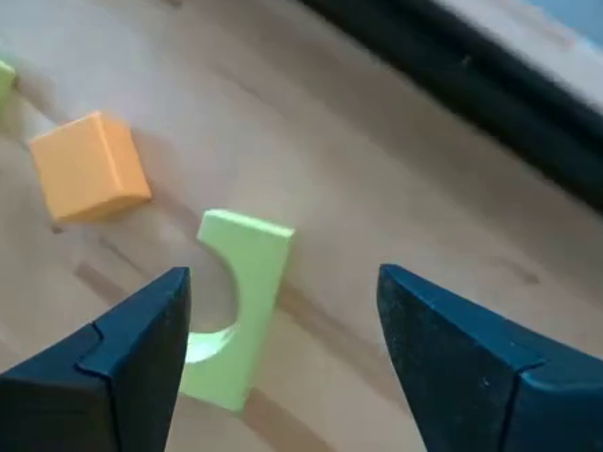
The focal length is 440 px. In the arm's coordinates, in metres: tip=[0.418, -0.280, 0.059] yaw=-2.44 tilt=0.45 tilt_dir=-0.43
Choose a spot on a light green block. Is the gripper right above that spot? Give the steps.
Light green block: at (248, 240)
Going straight down, the gripper lands at: (305, 263)
Offset right in the image ≈ -0.016 m
Offset up in the image ≈ 0.011 m
Image right, in the arm's axes = (cos(yaw), sin(yaw)) = (cos(-2.44), sin(-2.44)) = (-0.764, -0.645)
Image up, in the arm's axes = (-sin(yaw), cos(yaw)) = (0.645, -0.764)
Move = offset right × image right + offset up × image up = -0.016 × (-0.764, -0.645) + 0.011 × (0.645, -0.764) = (0.019, 0.002) m
Target = tip + move = (0.418, -0.280) + (0.019, 0.002) = (0.437, -0.278) m
Distance to move = √(0.019² + 0.002²) = 0.019 m
Lined up (within 0.02 m)? 0.019 < 0.02, so yes
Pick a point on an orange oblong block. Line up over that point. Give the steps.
Orange oblong block: at (85, 154)
Going straight down, the gripper lands at: (305, 263)
Offset right in the image ≈ -0.072 m
Offset up in the image ≈ 0.039 m
Image right, in the arm's axes = (cos(yaw), sin(yaw)) = (cos(-2.44), sin(-2.44)) = (-0.764, -0.645)
Image up, in the arm's axes = (-sin(yaw), cos(yaw)) = (0.645, -0.764)
Move = offset right × image right + offset up × image up = -0.072 × (-0.764, -0.645) + 0.039 × (0.645, -0.764) = (0.080, 0.017) m
Target = tip + move = (0.418, -0.280) + (0.080, 0.017) = (0.498, -0.263) m
Distance to move = √(0.080² + 0.017²) = 0.082 m
Lined up before moving (within 0.02 m)? 0.082 ≥ 0.02, so no
